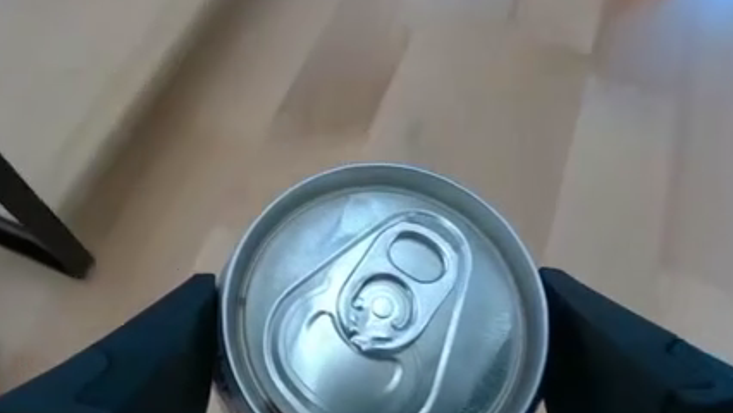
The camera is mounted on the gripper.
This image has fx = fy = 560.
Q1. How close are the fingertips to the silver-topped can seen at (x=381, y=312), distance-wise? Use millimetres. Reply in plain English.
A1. From the fingertips, the distance to the silver-topped can seen at (x=381, y=312) comes to 21 mm.

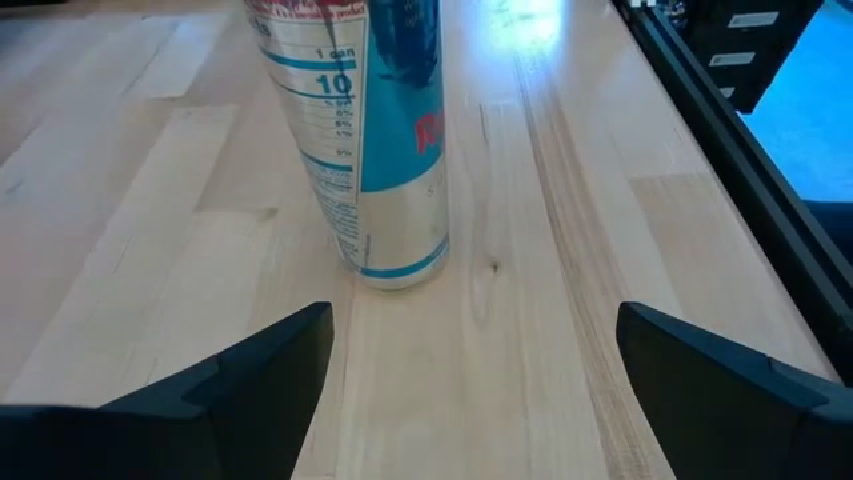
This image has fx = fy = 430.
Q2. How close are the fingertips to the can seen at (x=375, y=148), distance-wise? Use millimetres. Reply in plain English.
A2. From the fingertips, the distance to the can seen at (x=375, y=148) comes to 62 mm.

